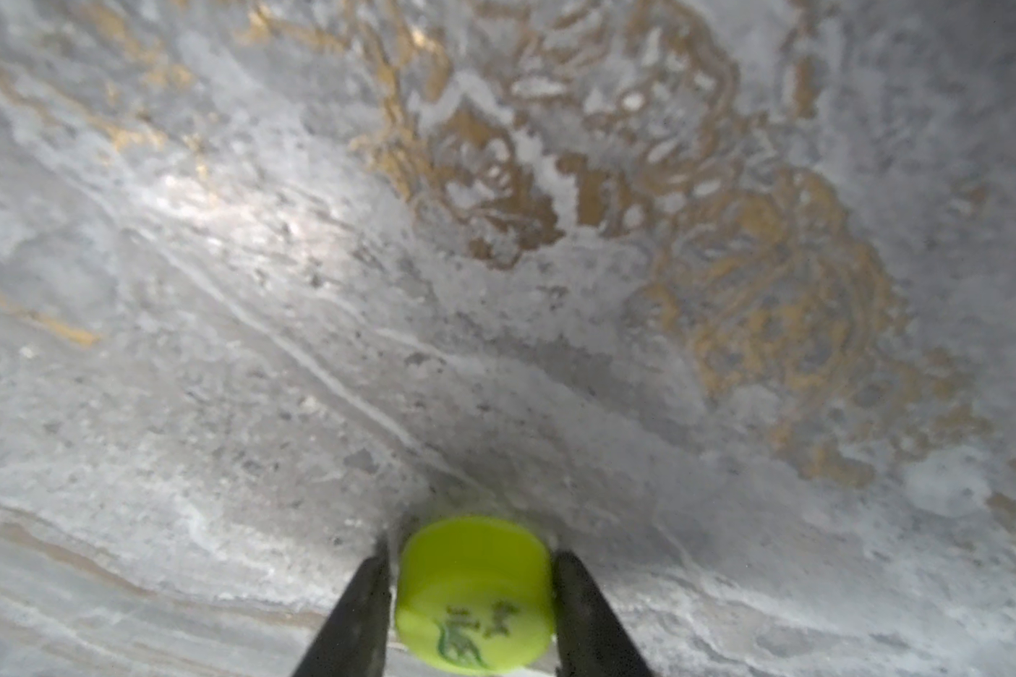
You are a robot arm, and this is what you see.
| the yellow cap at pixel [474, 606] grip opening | 3 centimetres |
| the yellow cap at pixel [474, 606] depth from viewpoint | 8 centimetres |
